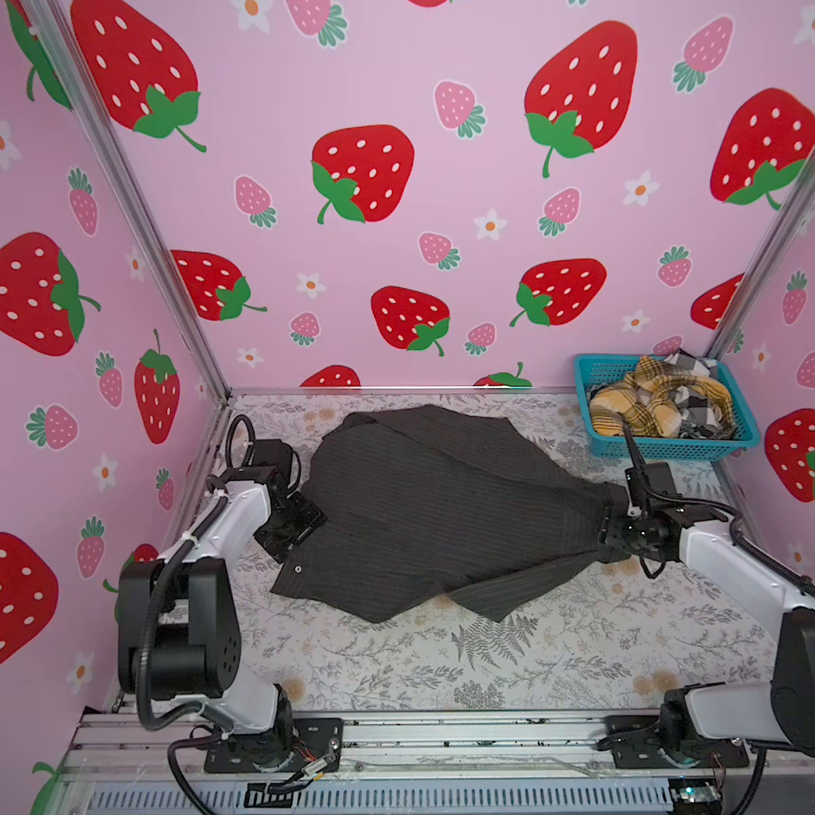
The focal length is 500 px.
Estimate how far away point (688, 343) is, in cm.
116.8
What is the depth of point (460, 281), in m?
1.04
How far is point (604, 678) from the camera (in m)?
0.82
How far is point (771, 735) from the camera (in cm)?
51.6
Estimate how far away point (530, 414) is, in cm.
119.0
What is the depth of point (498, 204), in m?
0.93
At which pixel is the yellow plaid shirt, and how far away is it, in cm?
(642, 402), 108.1 cm
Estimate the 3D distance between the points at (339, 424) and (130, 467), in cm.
43.9
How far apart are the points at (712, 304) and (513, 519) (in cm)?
64.2
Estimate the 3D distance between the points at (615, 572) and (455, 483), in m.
0.36
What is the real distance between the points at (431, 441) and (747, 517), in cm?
70.2
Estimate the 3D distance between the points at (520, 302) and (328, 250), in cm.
41.9
